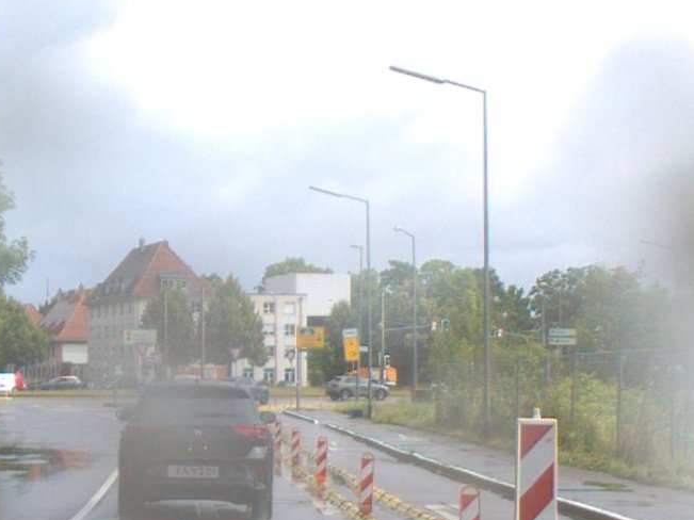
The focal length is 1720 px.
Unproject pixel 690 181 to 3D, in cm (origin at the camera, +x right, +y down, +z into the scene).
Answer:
(406, -87, 2119)

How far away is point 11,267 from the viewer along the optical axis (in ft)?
134

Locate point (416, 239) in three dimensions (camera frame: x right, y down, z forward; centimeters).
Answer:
(49, -14, 1250)

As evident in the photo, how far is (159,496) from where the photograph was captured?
60.5ft

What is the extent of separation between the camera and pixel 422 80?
42943mm

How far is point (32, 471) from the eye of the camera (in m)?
18.3

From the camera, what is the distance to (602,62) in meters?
21.3

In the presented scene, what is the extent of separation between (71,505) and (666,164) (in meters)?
8.13

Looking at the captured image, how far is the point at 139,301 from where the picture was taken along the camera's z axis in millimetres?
18639

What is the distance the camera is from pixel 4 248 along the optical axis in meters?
40.8

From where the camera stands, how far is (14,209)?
42.5 metres

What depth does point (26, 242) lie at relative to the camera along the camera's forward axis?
41440 millimetres

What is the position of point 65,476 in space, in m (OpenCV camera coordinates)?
(-3.00, 2.21, 18.14)
